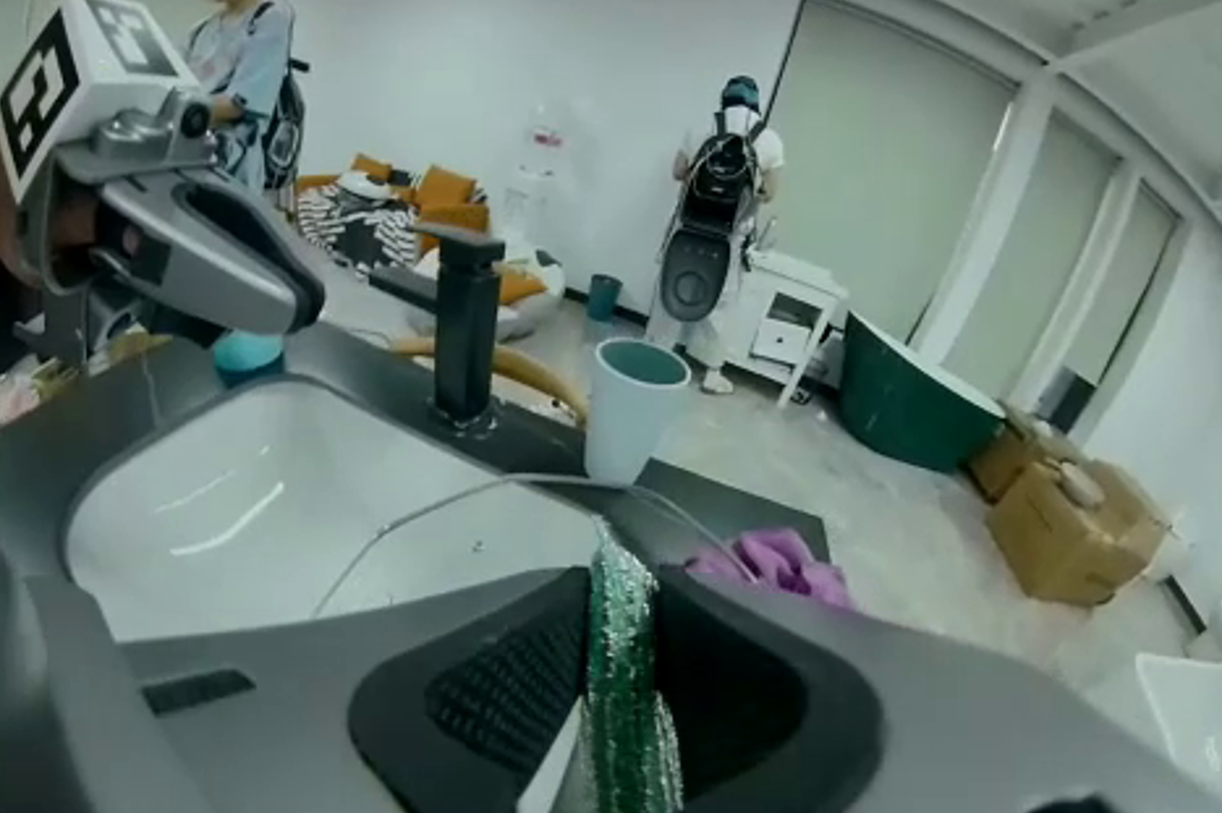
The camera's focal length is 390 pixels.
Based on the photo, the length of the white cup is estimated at 5.0 in.
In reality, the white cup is 2.7 in wide.
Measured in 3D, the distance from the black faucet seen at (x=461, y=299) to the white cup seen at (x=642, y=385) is 6.7 in.
